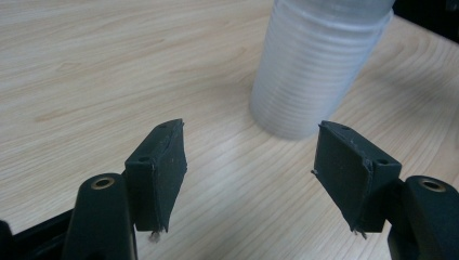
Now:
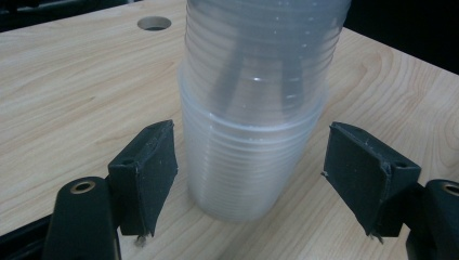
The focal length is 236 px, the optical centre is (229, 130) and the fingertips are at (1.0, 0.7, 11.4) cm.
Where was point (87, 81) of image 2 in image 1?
[156, 27]
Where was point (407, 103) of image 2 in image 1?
[441, 77]
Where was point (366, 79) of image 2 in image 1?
[403, 54]
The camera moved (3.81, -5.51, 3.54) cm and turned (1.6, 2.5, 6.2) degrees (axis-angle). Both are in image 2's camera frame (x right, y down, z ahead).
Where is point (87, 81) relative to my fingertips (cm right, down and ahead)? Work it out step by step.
In image 1: (156, 27)
Lens distortion: small
Corrected for the turn = (156, 27) rotated by (-1.6, -2.5, -6.2) degrees = (135, 42)
Shift in x = 135 - 87 = 48 px
Pixels from centre = 135 - 229 = -94 px
Depth = (focal length * move right - pixels from centre * move ahead) / shift = (236 * 3.81 - (-94) * 3.54) / 48 = (899.16 - (-332.76)) / 48 = 1231.92 / 48 = 25.7 cm
Right of the camera: about -15.7 cm
Down from the camera: about -5.3 cm
Offset = (right, down, depth) - fingertips = (-15.7, -5.3, 25.7) - (1.0, 0.7, 11.4) = (-16.7, -6.0, 14.3) cm
Is that point where the fingertips would close? no
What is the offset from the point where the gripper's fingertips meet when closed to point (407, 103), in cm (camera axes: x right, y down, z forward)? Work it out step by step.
In image 1: (441, 77)
Lens distortion: small
Corrected for the turn = (441, 77) rotated by (-1.6, -2.5, -6.2) degrees = (416, 65)
Shift in y = 65 - 103 = -38 px
Pixels from centre = 65 - 130 = -65 px
Depth = (focal length * move down - pixels from centre * move ahead) / shift = (236 * (-5.51) - (-65) * 3.54) / (-38) = (-1300.36 - (-230.1)) / (-38) = -1070.26 / (-38) = 28.2 cm
Right of the camera: about 21.5 cm
Down from the camera: about -3.2 cm
Offset = (right, down, depth) - fingertips = (21.5, -3.2, 28.2) - (1.0, 0.7, 11.4) = (20.5, -3.9, 16.8) cm
Is that point where the fingertips would close? no
